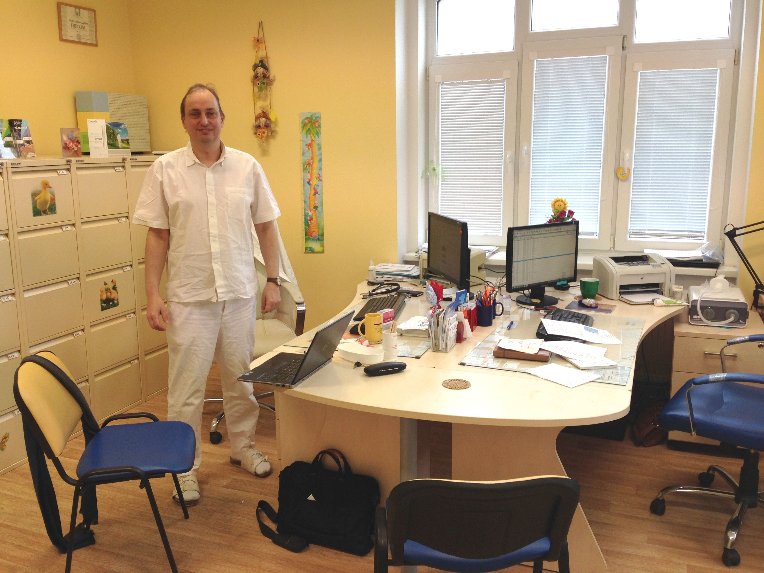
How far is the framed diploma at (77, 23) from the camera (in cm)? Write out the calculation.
Endpoints: (58, 2), (96, 45)
Physical size ≈ 37.8 cm
Size in pixels = √((96 - 58)² + (45 - 2)²) = 57 px
Focal length ≈ 730 px
Depth = focal length × physical size / size in pixels = 730 × 37.8 / 57 = 484.1 cm
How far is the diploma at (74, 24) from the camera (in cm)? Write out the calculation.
Endpoints: (58, 2), (97, 45)
Physical size ≈ 37.8 cm
Size in pixels = √((97 - 58)² + (45 - 2)²) = 58 px
Depth = focal length × physical size / size in pixels = 730 × 37.8 / 58 = 475.8 cm
